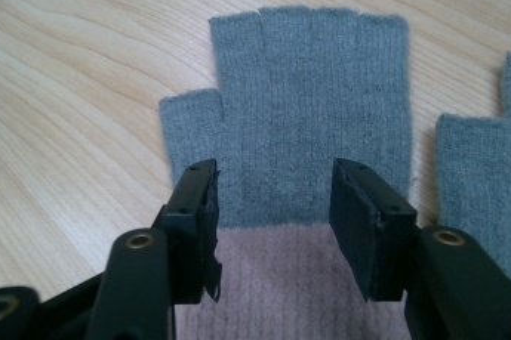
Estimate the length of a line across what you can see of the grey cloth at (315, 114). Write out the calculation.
Actual size ≈ 11.2 cm
Endpoints: (162, 121), (408, 110)
Apparent size = sqrt((408 - 162)^2 + (121 - 110)^2) = 246 px
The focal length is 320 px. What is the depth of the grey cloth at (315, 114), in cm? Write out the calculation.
Depth = focal length * actual size / apparent size = 320 * 11.2 / 246 = 14.6 cm
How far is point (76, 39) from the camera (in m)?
0.18
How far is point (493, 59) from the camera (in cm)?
14.5
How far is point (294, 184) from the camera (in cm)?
13.6
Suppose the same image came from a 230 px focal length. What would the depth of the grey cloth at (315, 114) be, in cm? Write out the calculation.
Depth = focal length * actual size / apparent size = 230 * 11.2 / 246 = 10.5 cm
